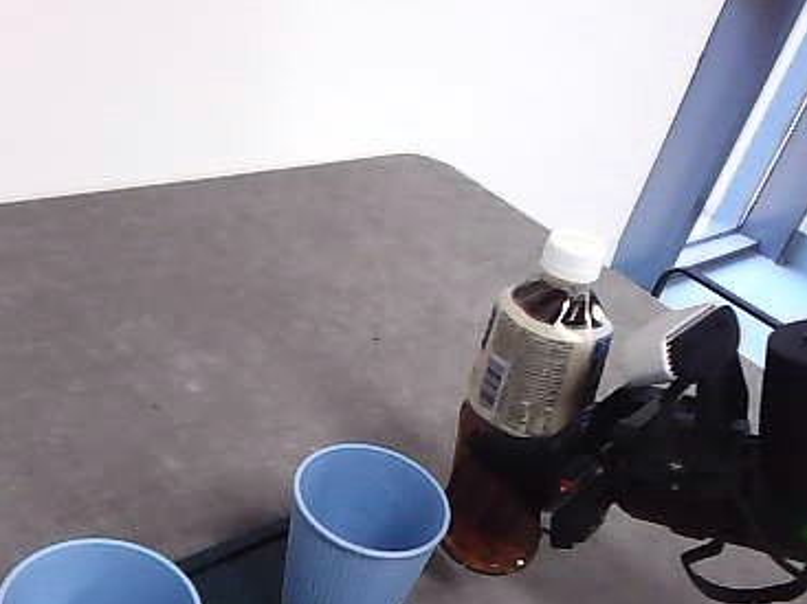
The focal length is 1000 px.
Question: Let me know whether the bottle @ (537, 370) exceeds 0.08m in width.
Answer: no

